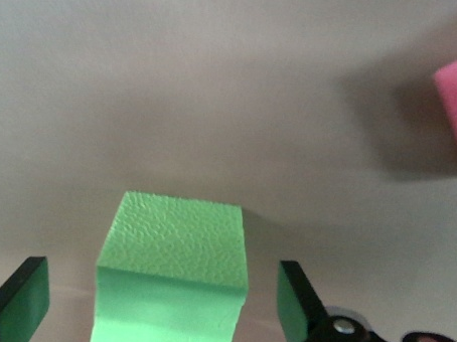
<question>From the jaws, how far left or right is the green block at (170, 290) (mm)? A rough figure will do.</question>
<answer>3 mm right</answer>
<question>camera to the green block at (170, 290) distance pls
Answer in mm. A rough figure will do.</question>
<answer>~152 mm</answer>
